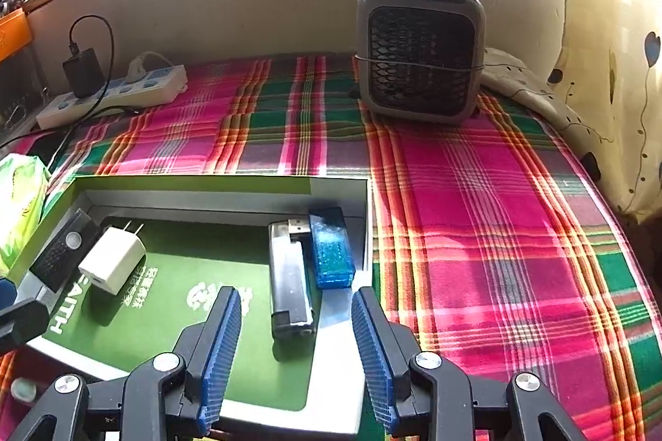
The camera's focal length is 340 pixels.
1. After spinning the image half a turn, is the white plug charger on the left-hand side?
no
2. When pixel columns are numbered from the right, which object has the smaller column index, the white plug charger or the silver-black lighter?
the silver-black lighter
